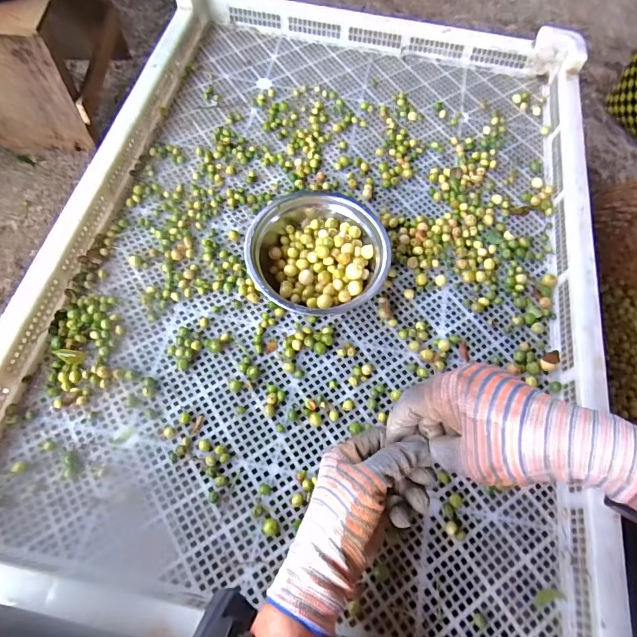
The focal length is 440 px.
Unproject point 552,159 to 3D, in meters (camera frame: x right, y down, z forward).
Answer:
(0.311, -0.212, 0.589)

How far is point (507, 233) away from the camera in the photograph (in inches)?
21.14

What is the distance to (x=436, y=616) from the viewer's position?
1.200ft

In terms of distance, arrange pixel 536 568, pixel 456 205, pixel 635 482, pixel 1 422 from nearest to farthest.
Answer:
pixel 635 482
pixel 536 568
pixel 1 422
pixel 456 205

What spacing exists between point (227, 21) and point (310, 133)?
27.0 centimetres

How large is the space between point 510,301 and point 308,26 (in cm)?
52.9

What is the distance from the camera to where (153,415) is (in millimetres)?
438

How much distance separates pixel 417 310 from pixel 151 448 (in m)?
0.31

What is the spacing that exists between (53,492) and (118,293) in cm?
21.0

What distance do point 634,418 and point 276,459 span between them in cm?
56.7

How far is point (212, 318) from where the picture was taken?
19.32 inches

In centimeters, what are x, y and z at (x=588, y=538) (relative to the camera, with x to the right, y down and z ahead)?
(22.2, 18.1, 36.5)

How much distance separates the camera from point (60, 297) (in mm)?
481

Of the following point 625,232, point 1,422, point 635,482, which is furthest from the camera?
point 625,232

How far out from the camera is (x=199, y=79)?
65.5 cm

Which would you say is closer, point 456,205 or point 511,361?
point 511,361

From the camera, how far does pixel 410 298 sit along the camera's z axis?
0.51 m

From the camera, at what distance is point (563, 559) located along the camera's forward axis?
1.262 ft

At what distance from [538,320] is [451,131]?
0.30m

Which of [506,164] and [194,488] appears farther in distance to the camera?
[506,164]

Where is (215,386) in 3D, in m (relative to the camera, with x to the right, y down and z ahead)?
(-0.106, 0.070, 0.456)

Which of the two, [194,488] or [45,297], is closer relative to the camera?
[194,488]

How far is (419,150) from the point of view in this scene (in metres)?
0.61
